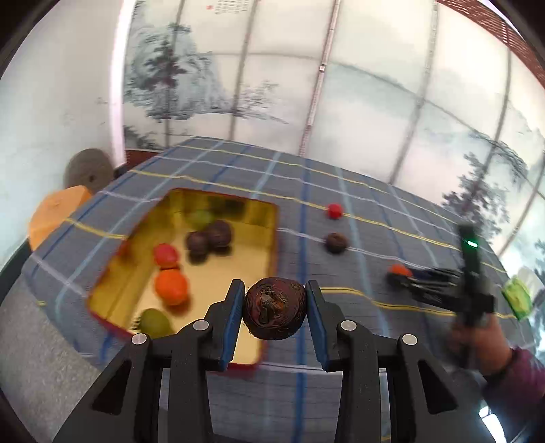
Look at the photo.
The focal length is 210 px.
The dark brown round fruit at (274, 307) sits 96 millimeters from the camera.
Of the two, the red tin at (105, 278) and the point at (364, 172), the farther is the point at (364, 172).
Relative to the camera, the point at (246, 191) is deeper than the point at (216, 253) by 150 millimeters.
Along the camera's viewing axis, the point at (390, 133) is 828 millimeters out.
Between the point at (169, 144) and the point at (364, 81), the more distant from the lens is the point at (169, 144).
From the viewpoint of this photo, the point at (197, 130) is 1196 millimeters away.
